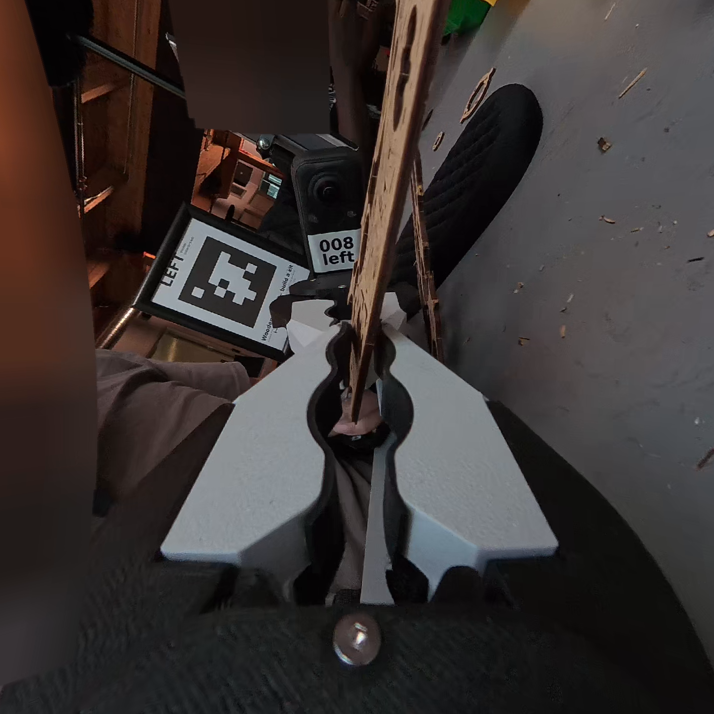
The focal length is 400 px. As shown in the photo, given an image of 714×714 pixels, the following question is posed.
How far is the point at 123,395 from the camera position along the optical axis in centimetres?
32.9

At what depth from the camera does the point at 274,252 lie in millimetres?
875

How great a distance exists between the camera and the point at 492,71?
37.8cm

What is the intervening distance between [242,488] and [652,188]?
167 mm

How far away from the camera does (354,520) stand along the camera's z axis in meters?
0.293

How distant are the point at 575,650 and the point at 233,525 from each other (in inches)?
2.05

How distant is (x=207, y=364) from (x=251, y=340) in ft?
1.331

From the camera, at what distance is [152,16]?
13.782 feet

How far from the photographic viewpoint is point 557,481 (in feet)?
0.245

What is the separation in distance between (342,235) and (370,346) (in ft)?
0.579

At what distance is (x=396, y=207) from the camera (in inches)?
3.67

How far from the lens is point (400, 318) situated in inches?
7.87

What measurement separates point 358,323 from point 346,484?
8.08 inches

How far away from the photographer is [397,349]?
0.114 meters

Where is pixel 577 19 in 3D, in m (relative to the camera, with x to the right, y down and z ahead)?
(0.140, -0.214, 0.253)

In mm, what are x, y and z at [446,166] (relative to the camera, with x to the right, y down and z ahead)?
(75, -159, 335)

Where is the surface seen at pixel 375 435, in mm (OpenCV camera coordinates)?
(13, 55, 279)
